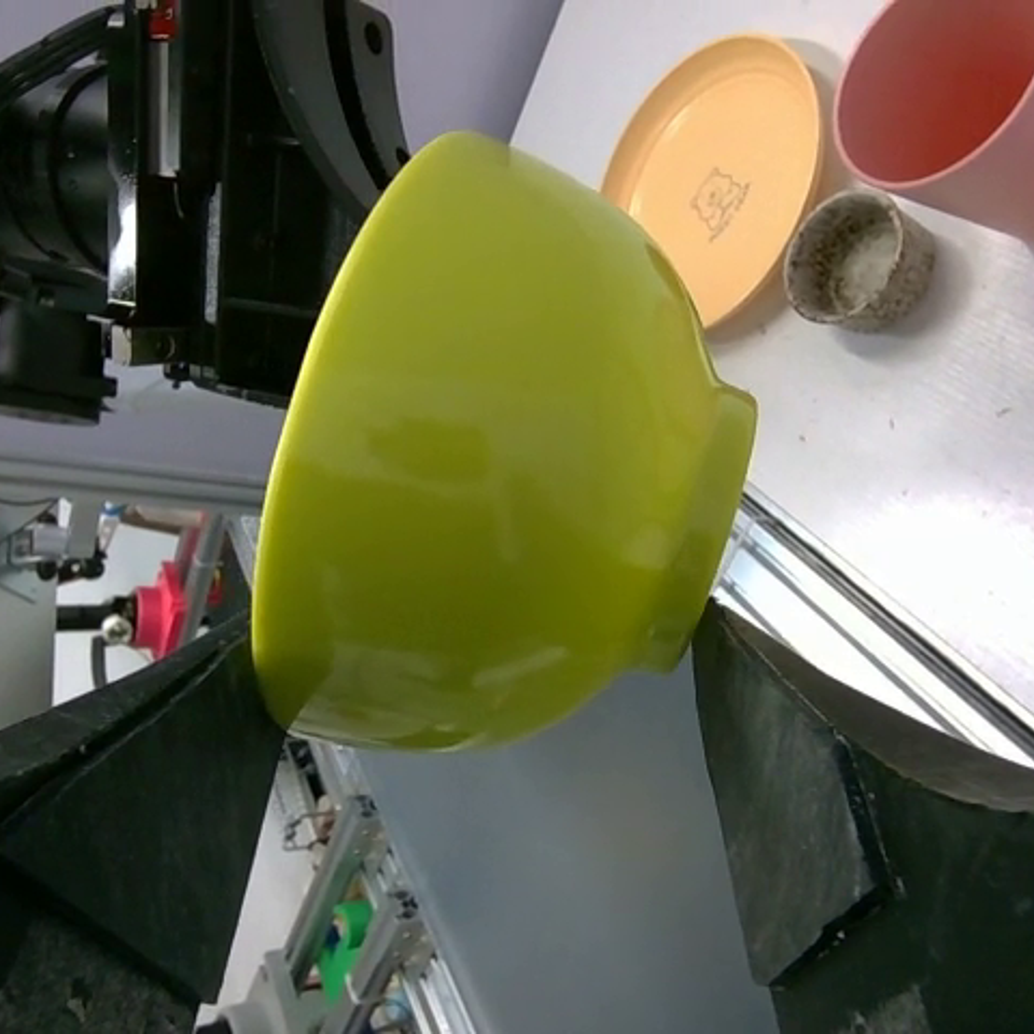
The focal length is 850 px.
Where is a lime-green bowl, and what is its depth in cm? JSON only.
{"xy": [513, 453], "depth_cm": 10.8}
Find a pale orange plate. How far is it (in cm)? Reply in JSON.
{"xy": [714, 171], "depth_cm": 57.5}
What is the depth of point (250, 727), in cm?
12.5
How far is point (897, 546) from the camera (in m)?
0.45
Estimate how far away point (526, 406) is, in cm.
10.9
